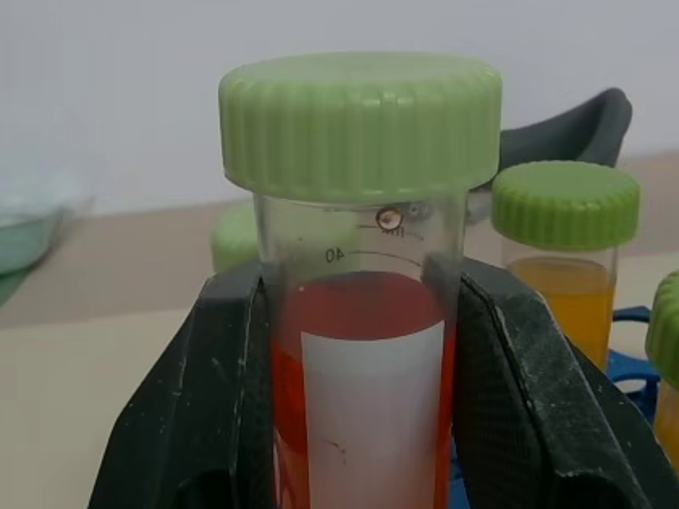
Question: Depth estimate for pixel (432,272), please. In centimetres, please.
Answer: 7.6

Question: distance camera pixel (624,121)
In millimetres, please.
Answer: 436

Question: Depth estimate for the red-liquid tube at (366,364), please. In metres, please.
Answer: 0.077

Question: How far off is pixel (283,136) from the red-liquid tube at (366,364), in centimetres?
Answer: 2.9

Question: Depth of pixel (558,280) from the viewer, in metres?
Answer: 0.155

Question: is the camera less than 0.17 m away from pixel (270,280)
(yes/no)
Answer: yes

